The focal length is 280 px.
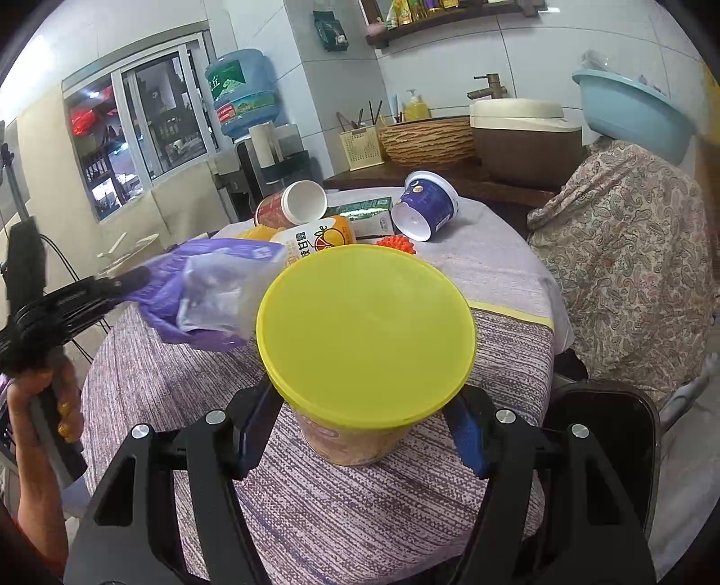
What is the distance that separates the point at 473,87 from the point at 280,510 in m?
1.181

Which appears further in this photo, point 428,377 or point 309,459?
point 309,459

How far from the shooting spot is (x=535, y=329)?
201mm

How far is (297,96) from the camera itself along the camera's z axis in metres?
0.871

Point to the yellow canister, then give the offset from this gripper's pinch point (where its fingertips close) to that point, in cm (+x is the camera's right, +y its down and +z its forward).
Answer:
(365,333), offset (0.0, -2.4, -4.7)

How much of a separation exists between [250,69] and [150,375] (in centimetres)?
112.2

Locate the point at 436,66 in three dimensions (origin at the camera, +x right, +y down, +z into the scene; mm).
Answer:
(295, -874, 786)

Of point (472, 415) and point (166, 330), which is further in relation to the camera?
point (166, 330)

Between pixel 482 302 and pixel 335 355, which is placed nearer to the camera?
pixel 335 355

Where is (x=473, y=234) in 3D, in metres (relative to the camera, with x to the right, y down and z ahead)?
(0.153, -0.077, 0.350)

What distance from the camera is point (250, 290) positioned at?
0.581 ft

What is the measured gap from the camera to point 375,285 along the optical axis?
95mm

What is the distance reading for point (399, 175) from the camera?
0.739 metres

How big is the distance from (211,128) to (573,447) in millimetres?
1520

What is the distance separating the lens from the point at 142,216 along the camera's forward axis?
923 millimetres

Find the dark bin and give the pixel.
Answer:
(603, 432)

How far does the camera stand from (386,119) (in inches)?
41.71

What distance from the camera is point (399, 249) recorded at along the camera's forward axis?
269 millimetres

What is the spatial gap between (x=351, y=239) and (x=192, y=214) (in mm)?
1115
